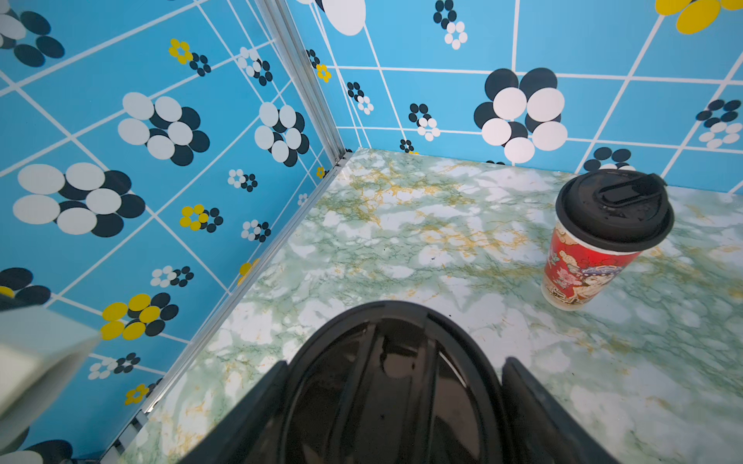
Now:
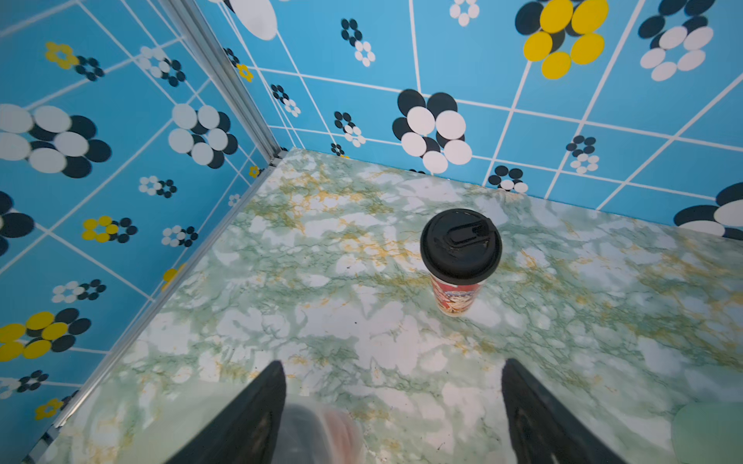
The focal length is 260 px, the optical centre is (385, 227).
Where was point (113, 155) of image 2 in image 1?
[210, 146]
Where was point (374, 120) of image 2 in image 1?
[454, 108]
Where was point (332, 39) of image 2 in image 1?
[423, 24]
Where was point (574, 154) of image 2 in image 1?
[706, 125]
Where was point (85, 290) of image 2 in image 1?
[177, 276]
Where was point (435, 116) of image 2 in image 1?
[528, 96]
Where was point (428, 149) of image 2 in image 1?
[514, 135]
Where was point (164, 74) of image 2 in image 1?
[256, 74]
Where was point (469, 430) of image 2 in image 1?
[617, 444]
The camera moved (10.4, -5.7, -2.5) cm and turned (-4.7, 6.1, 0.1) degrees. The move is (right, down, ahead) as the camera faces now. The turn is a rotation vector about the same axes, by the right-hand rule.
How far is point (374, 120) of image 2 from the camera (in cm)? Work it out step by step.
Same point in image 1: (454, 108)
Lens distortion: small, but non-square pixels can throw off triangulation
Depth ~ 52.5 cm
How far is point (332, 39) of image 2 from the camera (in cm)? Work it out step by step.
Same point in image 1: (423, 24)
Lens distortion: small, but non-square pixels can throw off triangulation
Depth ~ 43.1 cm
